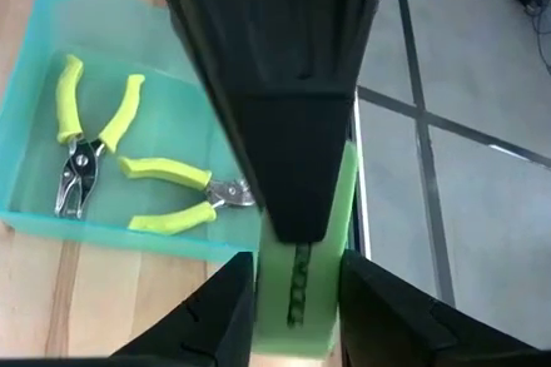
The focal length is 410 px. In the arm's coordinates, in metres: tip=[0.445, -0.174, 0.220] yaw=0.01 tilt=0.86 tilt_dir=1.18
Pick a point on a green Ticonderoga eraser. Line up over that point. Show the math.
Green Ticonderoga eraser: at (297, 267)
Going straight down, the gripper lands at: (302, 273)
Offset right in the image ≈ -0.006 m
Offset up in the image ≈ -0.001 m
Image right, in the arm's axes = (cos(yaw), sin(yaw)) = (cos(0.01), sin(0.01)) = (1.000, 0.010)
Image up, in the arm's axes = (-sin(yaw), cos(yaw)) = (-0.010, 1.000)
Move = offset right * image right + offset up * image up = -0.006 * (1.000, 0.010) + (-0.001) * (-0.010, 1.000) = (-0.006, -0.001) m
New position = tip + move = (0.445, -0.174) + (-0.006, -0.001) = (0.439, -0.175) m
Distance to move = sqrt((-0.006)^2 + (-0.001)^2) = 0.006 m
Already lined up (within 0.02 m)? 0.006 < 0.02, so yes
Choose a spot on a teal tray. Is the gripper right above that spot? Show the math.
Teal tray: at (94, 24)
Going straight down, the gripper lands at: (302, 273)
Offset right in the image ≈ -0.079 m
Offset up in the image ≈ 0.236 m
Image right, in the arm's axes = (cos(yaw), sin(yaw)) = (cos(0.01), sin(0.01)) = (1.000, 0.010)
Image up, in the arm's axes = (-sin(yaw), cos(yaw)) = (-0.010, 1.000)
Move = offset right * image right + offset up * image up = -0.079 * (1.000, 0.010) + 0.236 * (-0.010, 1.000) = (-0.081, 0.235) m
New position = tip + move = (0.445, -0.174) + (-0.081, 0.235) = (0.364, 0.061) m
Distance to move = sqrt((-0.081)^2 + 0.235^2) = 0.249 m
Lined up (within 0.02 m)? 0.249 >= 0.02, so no
